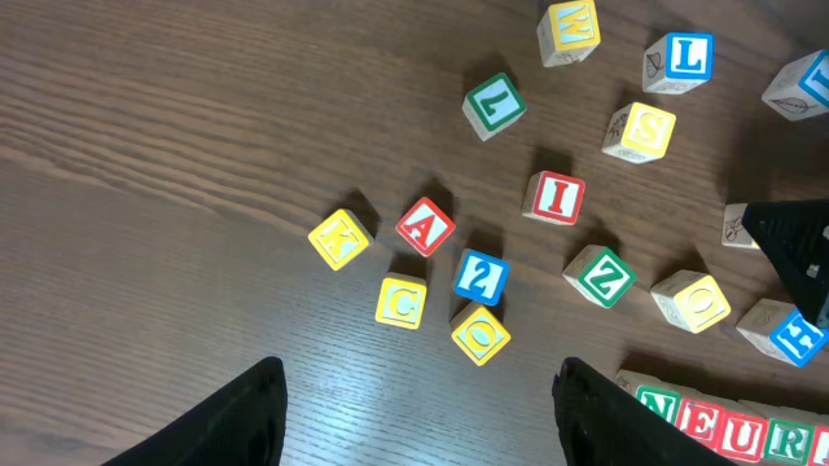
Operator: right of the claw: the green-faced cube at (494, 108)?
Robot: yep
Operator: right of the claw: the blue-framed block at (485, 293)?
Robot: yep
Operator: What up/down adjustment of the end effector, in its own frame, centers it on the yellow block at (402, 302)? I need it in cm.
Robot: The up/down offset of the yellow block at (402, 302) from the tool axis, in the tool frame, is 9.0cm down.
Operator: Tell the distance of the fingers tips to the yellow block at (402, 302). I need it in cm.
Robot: 18.2cm.
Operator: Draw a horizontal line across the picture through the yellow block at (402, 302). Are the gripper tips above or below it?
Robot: In the picture, the gripper tips are below the yellow block at (402, 302).
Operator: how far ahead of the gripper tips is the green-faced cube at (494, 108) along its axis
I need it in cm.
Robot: Around 21.1cm to go.
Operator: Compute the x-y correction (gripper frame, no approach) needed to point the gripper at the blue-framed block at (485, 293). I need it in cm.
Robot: It's 4.5cm to the right and 8.5cm down in the gripper's frame.
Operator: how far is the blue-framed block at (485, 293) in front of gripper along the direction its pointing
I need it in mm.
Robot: Around 160mm to go.
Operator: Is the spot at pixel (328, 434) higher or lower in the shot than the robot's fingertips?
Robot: The spot at pixel (328, 434) is lower in the shot.
